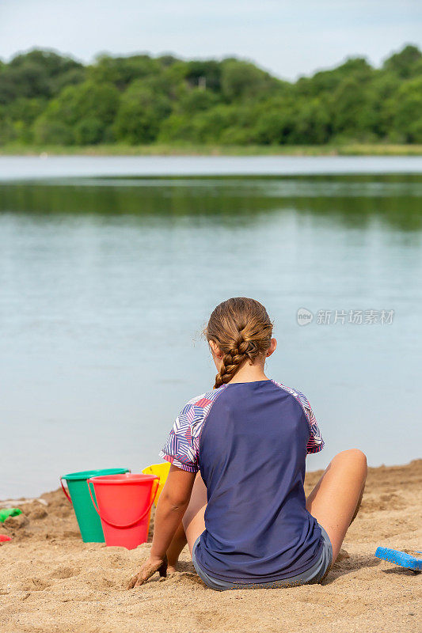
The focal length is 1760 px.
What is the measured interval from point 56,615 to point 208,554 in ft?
1.66

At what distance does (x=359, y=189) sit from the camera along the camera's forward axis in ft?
219

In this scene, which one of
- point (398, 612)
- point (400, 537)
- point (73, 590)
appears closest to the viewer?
point (398, 612)

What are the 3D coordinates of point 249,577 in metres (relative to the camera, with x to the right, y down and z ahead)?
(0.12, 0.79, 5.34)

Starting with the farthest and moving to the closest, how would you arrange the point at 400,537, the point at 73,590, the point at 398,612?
1. the point at 400,537
2. the point at 73,590
3. the point at 398,612

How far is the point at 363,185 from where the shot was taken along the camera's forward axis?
239ft

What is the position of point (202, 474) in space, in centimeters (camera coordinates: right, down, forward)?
(-3, 50, 552)

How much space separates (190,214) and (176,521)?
37.9 m

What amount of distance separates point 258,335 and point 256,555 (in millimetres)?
667

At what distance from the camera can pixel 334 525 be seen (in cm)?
570

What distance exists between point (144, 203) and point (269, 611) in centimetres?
4761

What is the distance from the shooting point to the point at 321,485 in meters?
5.88

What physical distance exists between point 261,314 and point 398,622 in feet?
3.57

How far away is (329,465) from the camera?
593 centimetres

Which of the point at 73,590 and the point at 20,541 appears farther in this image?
the point at 20,541

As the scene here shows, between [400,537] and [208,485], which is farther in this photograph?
[400,537]

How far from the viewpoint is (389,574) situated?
586 centimetres

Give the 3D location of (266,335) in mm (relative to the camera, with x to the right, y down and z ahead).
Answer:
(171, 57, 5410)

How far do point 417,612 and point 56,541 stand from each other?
296 cm

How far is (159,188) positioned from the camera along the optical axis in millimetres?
69375

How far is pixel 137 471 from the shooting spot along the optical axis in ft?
31.8

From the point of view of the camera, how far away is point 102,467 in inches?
391
